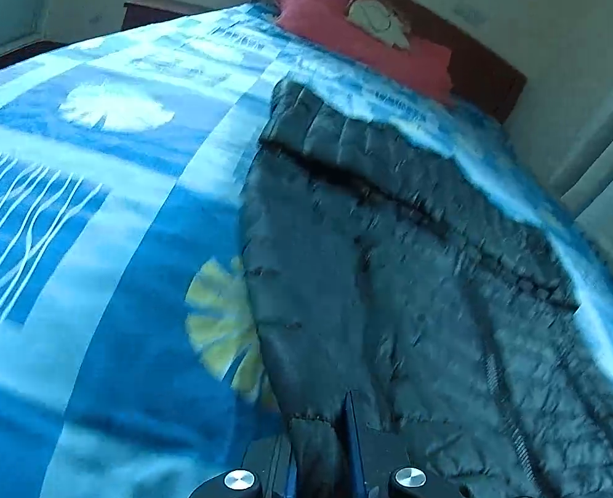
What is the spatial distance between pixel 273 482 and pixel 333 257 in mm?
245

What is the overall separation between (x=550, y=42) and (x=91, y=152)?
7.542 ft

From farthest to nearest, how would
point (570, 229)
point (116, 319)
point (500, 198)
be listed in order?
1. point (570, 229)
2. point (500, 198)
3. point (116, 319)

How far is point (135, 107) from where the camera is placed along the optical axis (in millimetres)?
404

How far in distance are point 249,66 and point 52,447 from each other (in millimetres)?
755

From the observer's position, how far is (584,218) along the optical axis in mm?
903

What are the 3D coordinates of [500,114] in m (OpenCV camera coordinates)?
(1.044, -0.792, 1.820)

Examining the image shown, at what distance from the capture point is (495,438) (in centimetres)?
23.7

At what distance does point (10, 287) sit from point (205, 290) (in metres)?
0.138

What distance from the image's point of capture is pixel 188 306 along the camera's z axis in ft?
0.781

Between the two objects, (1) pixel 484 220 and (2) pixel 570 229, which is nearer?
(1) pixel 484 220

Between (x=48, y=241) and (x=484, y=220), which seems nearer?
(x=48, y=241)

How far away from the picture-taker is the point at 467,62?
1701mm

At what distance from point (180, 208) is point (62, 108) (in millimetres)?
221

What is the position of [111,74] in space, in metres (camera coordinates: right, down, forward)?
(-0.281, -0.265, 0.457)

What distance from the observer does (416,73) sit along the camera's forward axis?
144.8 centimetres

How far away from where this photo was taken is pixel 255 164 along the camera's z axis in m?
0.375

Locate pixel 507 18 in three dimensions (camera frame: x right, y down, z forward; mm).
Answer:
(1040, -1316, 1573)

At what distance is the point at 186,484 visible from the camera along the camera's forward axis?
0.154 metres

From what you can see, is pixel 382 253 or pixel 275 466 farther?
pixel 382 253

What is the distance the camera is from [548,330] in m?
0.417

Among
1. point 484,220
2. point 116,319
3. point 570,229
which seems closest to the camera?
point 116,319

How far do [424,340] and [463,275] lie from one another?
15.0 cm
